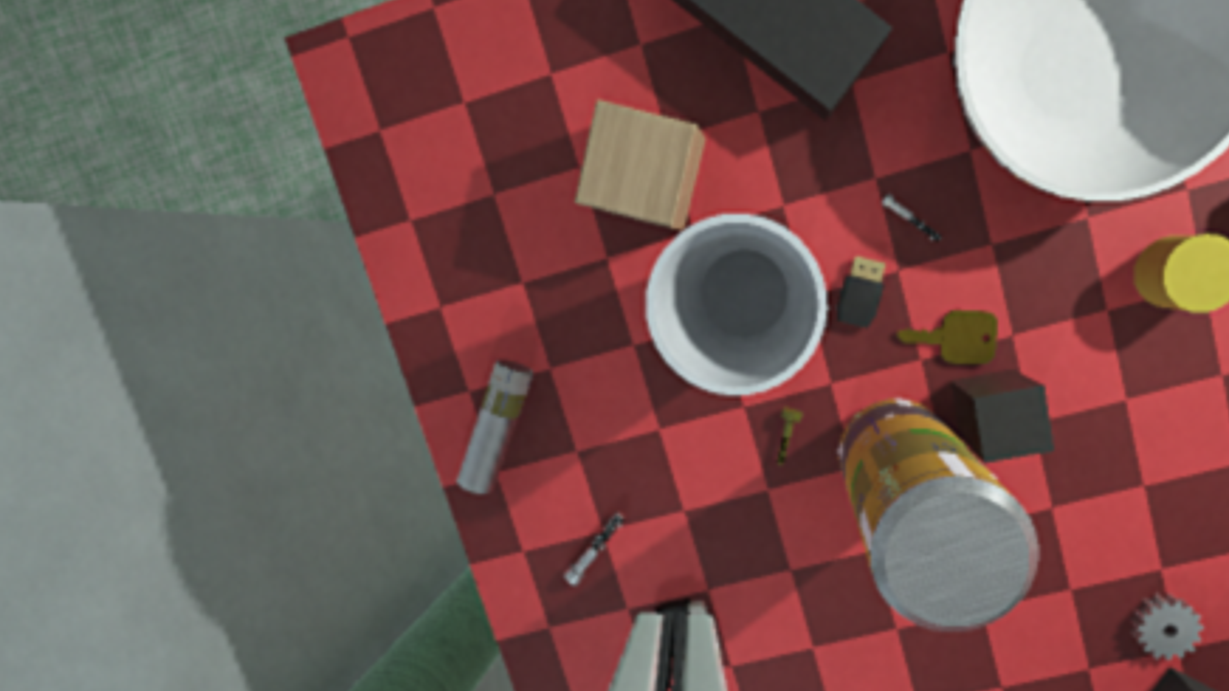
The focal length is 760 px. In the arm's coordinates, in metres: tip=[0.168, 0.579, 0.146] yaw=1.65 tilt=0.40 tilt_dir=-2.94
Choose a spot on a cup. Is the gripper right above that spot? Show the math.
Cup: at (737, 303)
Spot straight below the gripper: (737, 394)
Gap right in the image ≈ 0.000 m
Gap up in the image ≈ 0.045 m
Image right, in the arm's axes = (cos(yaw), sin(yaw)) = (cos(1.65), sin(1.65)) = (-0.079, 0.997)
Image up, in the arm's axes = (-sin(yaw), cos(yaw)) = (-0.997, -0.079)
Move = gap right * image right + gap up * image up = 0.000 * (-0.079, 0.997) + 0.045 * (-0.997, -0.079) = (-0.045, -0.004) m
Goal = tip + move = (0.168, 0.579) + (-0.045, -0.004) = (0.123, 0.575) m
Distance to move = sqrt((-0.045)^2 + (-0.004)^2) = 0.045 m
Lined up (within 0.02 m)? 0.045 >= 0.02, so no
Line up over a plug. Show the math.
Plug: at (861, 291)
Spot straight below the gripper: (737, 394)
Gap right in the image ≈ 0.057 m
Gap up in the image ≈ 0.052 m
Image right, in the arm's axes = (cos(yaw), sin(yaw)) = (cos(1.65), sin(1.65)) = (-0.079, 0.997)
Image up, in the arm's axes = (-sin(yaw), cos(yaw)) = (-0.997, -0.079)
Move = gap right * image right + gap up * image up = 0.057 * (-0.079, 0.997) + 0.052 * (-0.997, -0.079) = (-0.056, 0.053) m
Goal = tip + move = (0.168, 0.579) + (-0.056, 0.053) = (0.112, 0.632) m
Distance to move = sqrt((-0.056)^2 + 0.053^2) = 0.077 m
Lined up before the move (within 0.02 m)? 0.077 >= 0.02, so no
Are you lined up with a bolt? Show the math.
Bolt: at (787, 432)
Spot straight below the gripper: (737, 394)
Gap right in the image ≈ 0.026 m
Gap up in the image ≈ -0.017 m
Image right, in the arm's axes = (cos(yaw), sin(yaw)) = (cos(1.65), sin(1.65)) = (-0.079, 0.997)
Image up, in the arm's axes = (-sin(yaw), cos(yaw)) = (-0.997, -0.079)
Move = gap right * image right + gap up * image up = 0.026 * (-0.079, 0.997) + (-0.017) * (-0.997, -0.079) = (0.015, 0.027) m
Goal = tip + move = (0.168, 0.579) + (0.015, 0.027) = (0.183, 0.606) m
Distance to move = sqrt(0.015^2 + 0.027^2) = 0.031 m
Lined up (within 0.02 m)? 0.031 >= 0.02, so no
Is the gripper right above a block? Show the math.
Block: at (1002, 416)
Spot straight below the gripper: (737, 394)
Gap right in the image ≈ 0.115 m
Gap up in the image ≈ 0.002 m
Image right, in the arm's axes = (cos(yaw), sin(yaw)) = (cos(1.65), sin(1.65)) = (-0.079, 0.997)
Image up, in the arm's axes = (-sin(yaw), cos(yaw)) = (-0.997, -0.079)
Move = gap right * image right + gap up * image up = 0.115 * (-0.079, 0.997) + 0.002 * (-0.997, -0.079) = (-0.011, 0.114) m
Goal = tip + move = (0.168, 0.579) + (-0.011, 0.114) = (0.157, 0.693) m
Distance to move = sqrt((-0.011)^2 + 0.114^2) = 0.115 m
Lined up (within 0.02 m)? 0.115 >= 0.02, so no
